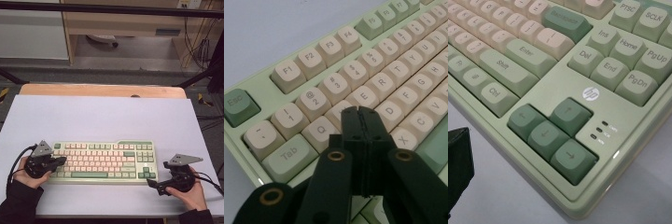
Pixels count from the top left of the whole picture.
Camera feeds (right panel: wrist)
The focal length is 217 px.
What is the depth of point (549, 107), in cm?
13.3
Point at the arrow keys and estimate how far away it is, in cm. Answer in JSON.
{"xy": [551, 132], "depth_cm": 11.8}
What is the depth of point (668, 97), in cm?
12.2
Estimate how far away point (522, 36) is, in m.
0.168
